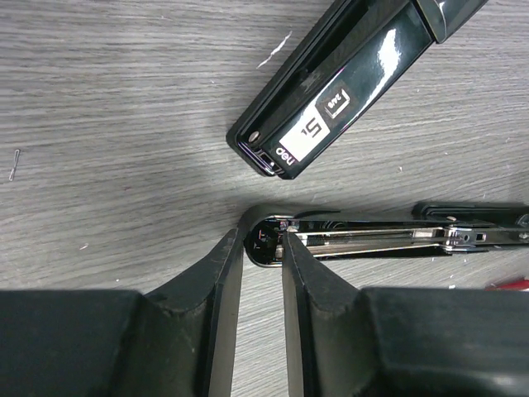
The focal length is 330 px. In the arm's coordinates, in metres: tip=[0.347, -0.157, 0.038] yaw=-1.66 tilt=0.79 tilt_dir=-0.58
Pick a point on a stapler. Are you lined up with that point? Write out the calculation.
Stapler: pixel (364, 43)
Going straight down, the gripper lands at: (257, 234)
Gap right in the picture ≈ 0.032 m
Gap up in the picture ≈ 0.081 m
Picture right, in the arm's axes = (cos(yaw), sin(yaw)) = (cos(-1.66), sin(-1.66)) = (-0.089, -0.996)
Picture up, in the arm's axes = (-sin(yaw), cos(yaw)) = (0.996, -0.089)
Move = gap right · picture right + gap up · picture up = 0.032 · (-0.089, -0.996) + 0.081 · (0.996, -0.089) = (0.078, -0.039) m
Goal = tip + move = (0.347, -0.157) + (0.078, -0.039) = (0.425, -0.196) m
Length of the move = √(0.078² + (-0.039)²) = 0.087 m
Lined up (within 0.02 m)? 0.087 ≥ 0.02, so no
